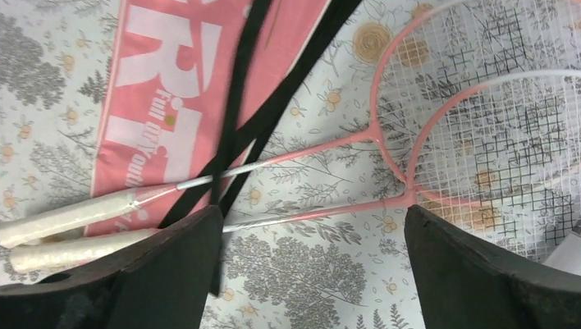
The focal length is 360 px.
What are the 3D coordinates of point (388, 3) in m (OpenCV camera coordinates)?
(0.097, -0.158, 0.344)

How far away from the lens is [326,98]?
36.2 centimetres

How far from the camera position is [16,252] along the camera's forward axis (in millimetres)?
399

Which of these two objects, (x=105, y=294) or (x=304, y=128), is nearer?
(x=105, y=294)

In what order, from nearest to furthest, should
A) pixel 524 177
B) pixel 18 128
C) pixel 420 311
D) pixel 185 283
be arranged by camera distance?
1. pixel 185 283
2. pixel 524 177
3. pixel 420 311
4. pixel 18 128

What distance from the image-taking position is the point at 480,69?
13.04 inches

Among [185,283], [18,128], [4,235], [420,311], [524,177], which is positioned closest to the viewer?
[185,283]

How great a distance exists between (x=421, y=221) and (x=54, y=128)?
434 mm

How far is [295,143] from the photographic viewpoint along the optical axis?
0.372 m

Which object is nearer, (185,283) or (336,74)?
(185,283)

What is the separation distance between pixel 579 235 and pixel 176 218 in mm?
391

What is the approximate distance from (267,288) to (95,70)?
1.006 ft

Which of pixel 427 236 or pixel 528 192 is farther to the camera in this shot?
pixel 528 192

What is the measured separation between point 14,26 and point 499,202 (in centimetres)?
55.7

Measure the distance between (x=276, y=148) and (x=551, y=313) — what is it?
33.0cm

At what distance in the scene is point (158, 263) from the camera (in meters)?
0.095

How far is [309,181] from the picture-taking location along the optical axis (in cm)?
37.2

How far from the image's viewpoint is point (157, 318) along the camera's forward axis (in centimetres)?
9.4

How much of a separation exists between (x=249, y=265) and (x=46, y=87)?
0.305 meters

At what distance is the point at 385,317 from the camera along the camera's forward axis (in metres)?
0.370

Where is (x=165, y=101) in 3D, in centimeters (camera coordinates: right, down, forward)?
(-12.9, -6.5, 37.7)

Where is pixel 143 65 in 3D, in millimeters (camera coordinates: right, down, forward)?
(-153, -104, 380)

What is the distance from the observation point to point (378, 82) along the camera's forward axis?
1.145 feet
